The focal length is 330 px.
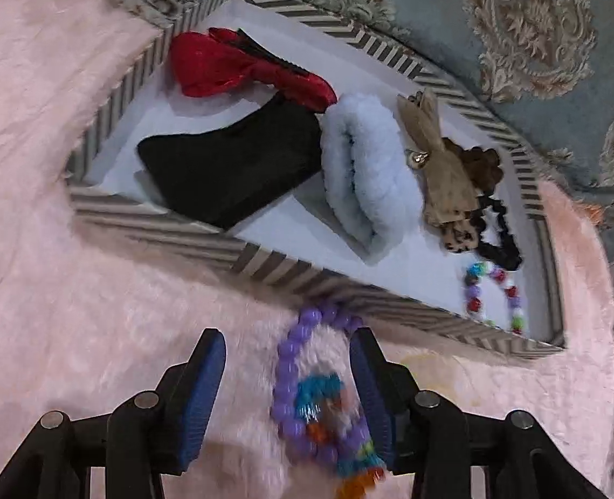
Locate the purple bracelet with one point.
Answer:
(289, 375)

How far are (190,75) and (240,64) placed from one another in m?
0.032

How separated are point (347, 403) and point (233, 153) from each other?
0.409 ft

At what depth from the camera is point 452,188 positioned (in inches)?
8.34

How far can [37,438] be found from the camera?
1.93 inches

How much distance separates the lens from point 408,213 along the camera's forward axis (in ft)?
0.571

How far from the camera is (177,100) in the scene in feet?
0.559

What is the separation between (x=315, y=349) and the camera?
14.8 cm

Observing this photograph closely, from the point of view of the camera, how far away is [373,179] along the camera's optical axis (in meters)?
0.156

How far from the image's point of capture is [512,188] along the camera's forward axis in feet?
0.953

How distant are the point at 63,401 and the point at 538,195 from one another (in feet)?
1.240

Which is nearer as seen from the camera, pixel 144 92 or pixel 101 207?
pixel 101 207

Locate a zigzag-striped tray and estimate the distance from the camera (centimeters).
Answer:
(159, 224), 11.3 centimeters

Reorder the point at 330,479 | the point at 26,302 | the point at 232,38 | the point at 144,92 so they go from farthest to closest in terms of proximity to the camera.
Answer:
the point at 232,38 > the point at 144,92 > the point at 330,479 > the point at 26,302

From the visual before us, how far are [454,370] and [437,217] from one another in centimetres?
10.0

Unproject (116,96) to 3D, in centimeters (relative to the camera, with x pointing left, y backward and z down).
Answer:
(8.6, -12.1, -7.1)

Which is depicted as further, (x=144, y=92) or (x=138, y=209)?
(x=144, y=92)

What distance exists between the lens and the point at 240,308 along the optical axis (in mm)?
139

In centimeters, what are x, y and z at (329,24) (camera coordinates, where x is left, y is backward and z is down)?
(-2.2, -23.5, -19.1)
